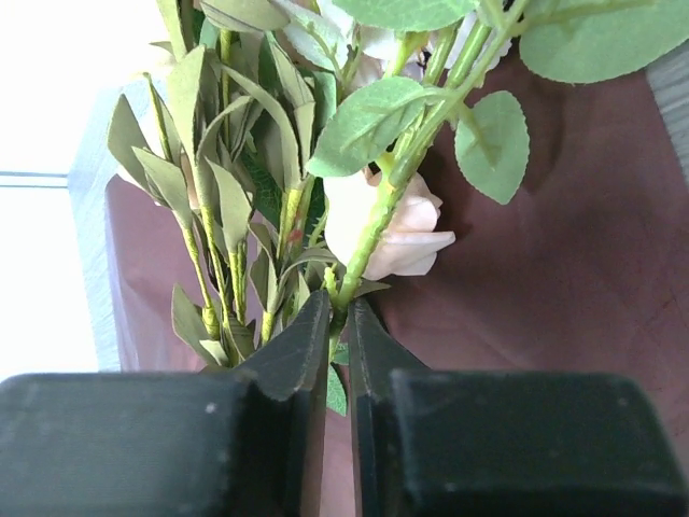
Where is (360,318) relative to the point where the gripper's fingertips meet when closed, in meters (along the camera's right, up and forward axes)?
(0.007, 0.001, -0.031)

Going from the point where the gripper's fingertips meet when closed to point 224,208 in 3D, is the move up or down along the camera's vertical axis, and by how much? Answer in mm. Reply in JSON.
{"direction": "up", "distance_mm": 33}

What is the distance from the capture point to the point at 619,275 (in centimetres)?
11.0

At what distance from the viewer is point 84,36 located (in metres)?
0.441

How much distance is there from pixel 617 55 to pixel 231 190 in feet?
0.335

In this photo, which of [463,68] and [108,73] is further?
[108,73]

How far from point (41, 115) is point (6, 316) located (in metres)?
0.301

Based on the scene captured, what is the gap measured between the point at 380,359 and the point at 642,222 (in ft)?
0.248

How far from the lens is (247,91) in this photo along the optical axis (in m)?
0.117

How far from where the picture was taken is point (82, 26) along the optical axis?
42.9cm

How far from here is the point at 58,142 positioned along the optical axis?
2.017 feet

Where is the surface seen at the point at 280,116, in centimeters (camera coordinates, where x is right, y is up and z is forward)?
(-1.8, 4.0, 11.9)

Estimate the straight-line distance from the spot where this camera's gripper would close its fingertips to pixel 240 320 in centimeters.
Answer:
3.8

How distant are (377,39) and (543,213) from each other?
0.222 ft

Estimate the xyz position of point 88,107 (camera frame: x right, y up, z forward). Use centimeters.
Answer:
(-32.4, 19.0, 52.6)

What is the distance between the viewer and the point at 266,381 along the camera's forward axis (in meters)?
0.075

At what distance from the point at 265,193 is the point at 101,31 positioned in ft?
1.421

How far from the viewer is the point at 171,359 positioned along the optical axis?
354mm

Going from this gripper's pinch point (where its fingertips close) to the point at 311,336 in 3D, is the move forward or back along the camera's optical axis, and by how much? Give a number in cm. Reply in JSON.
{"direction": "back", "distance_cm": 4.6}

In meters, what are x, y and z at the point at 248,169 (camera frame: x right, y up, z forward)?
(-0.033, 0.029, 0.140)

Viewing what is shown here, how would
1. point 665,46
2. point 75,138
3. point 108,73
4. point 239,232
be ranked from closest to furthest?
point 665,46
point 239,232
point 108,73
point 75,138

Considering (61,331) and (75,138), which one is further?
(61,331)

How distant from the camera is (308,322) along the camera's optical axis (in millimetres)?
115

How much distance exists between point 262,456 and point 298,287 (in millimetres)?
103

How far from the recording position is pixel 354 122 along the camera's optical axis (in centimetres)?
9.7

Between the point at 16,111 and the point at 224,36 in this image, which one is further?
the point at 16,111

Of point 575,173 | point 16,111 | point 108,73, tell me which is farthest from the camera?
point 16,111
